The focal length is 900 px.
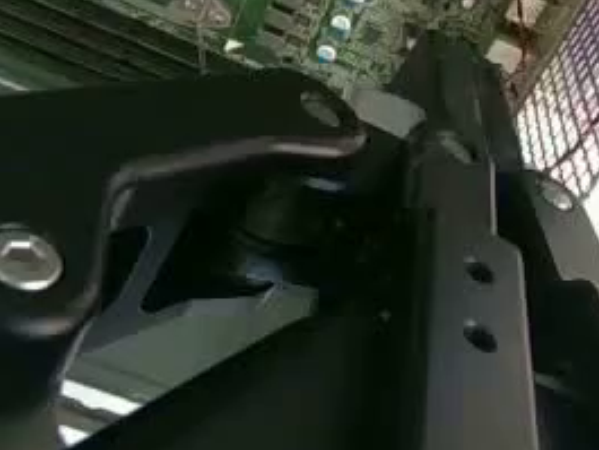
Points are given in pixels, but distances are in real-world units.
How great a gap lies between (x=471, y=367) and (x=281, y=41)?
29.8 cm

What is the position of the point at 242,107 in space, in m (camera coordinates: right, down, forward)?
(-0.006, -0.014, 0.105)

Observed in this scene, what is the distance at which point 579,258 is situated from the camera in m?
0.111

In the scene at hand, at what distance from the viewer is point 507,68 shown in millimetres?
334

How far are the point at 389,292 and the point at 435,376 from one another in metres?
0.020

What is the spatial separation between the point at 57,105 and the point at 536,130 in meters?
0.236

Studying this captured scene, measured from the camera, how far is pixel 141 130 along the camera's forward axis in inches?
3.70

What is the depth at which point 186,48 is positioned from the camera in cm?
37.5

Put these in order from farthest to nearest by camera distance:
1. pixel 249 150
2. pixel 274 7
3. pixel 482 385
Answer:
pixel 274 7 → pixel 249 150 → pixel 482 385

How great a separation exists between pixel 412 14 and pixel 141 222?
0.280 meters

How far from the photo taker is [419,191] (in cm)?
10.4

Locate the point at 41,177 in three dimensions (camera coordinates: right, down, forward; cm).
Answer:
(-2.3, -0.4, 8.3)

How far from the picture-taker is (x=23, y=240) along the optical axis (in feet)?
0.249

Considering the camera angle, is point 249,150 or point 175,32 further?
point 175,32

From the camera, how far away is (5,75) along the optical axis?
15.39 inches

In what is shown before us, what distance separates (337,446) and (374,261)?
0.033 metres

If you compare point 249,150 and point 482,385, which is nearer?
point 482,385

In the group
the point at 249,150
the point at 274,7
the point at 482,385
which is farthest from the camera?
the point at 274,7

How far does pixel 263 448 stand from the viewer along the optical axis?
73 millimetres

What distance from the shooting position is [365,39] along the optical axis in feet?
1.192

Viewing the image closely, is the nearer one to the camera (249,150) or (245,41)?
(249,150)

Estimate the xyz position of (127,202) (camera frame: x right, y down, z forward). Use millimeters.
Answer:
(-17, -2, 90)

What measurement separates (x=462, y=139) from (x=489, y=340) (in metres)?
0.045
